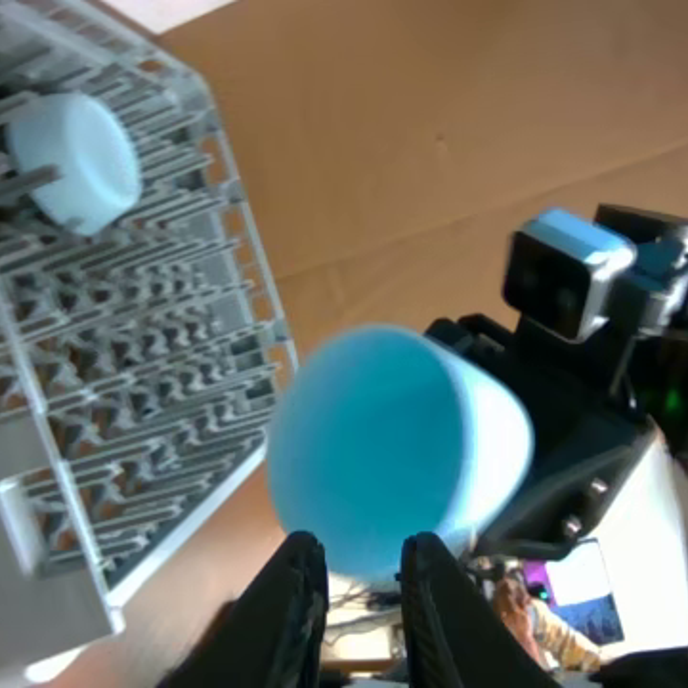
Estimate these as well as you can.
To center the gripper on the light blue cup at (400, 448), go left or right?
right

tcp to the light blue cup at (400, 448) along the approach axis, how far
approx. 73 mm

